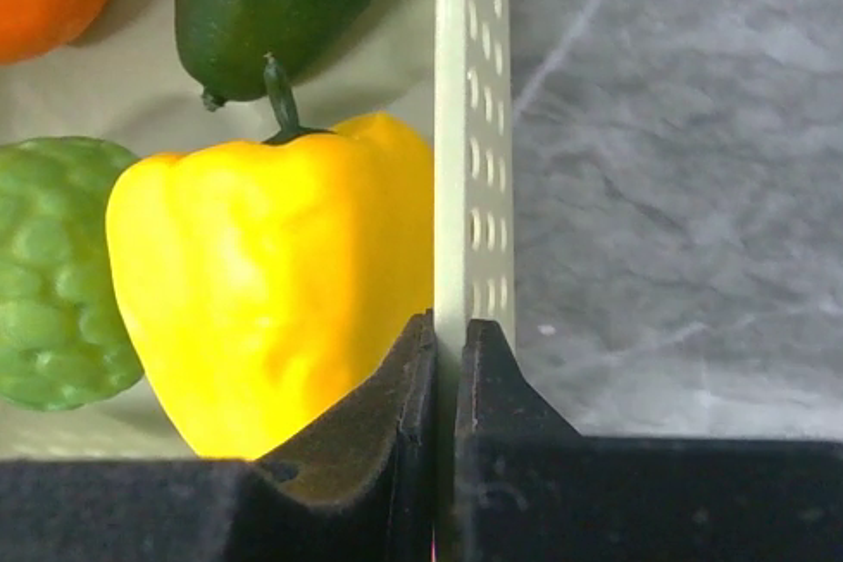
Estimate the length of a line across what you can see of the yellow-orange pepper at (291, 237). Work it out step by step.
Actual span: about 7.9 cm
Edge pixels: (139, 357), (420, 137)
Span in pixels = sqrt((420 - 139)^2 + (357 - 137)^2) = 357 px
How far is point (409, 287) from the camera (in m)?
0.169
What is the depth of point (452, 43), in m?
0.131
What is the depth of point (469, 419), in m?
0.091
